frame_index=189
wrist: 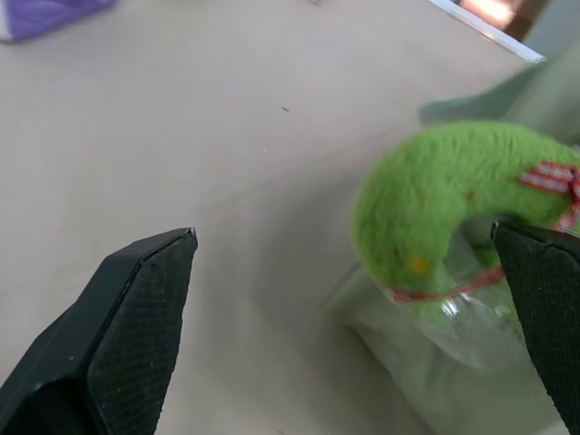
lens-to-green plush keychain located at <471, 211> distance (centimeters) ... 10
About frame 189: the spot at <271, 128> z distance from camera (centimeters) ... 30
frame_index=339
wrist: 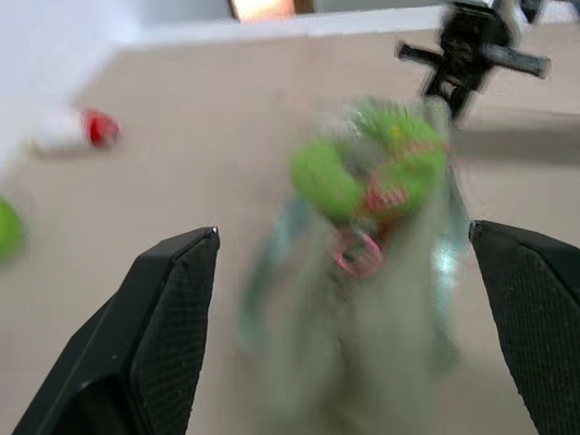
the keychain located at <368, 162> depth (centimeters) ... 22
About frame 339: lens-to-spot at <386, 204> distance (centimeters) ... 20
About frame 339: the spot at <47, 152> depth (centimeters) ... 57
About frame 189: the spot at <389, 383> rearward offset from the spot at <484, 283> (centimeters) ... 8
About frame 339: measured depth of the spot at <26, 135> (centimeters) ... 62
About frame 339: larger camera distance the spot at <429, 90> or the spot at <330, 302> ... spot at <429, 90>
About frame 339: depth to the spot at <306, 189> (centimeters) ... 21
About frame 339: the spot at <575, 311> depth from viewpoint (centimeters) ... 6
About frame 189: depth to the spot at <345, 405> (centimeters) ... 18
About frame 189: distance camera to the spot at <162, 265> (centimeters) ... 8
